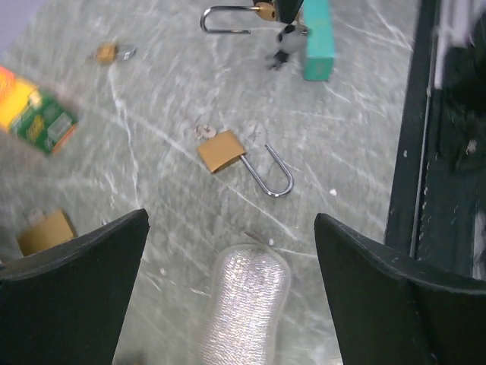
the brass padlock @ column 222, row 150 sideways correction (mm; use signs: + is right) = -25
the teal box @ column 317, row 62 distance (gripper tips) (mm) = 364
the brass padlock @ column 222, row 150 depth estimate (mm) = 418
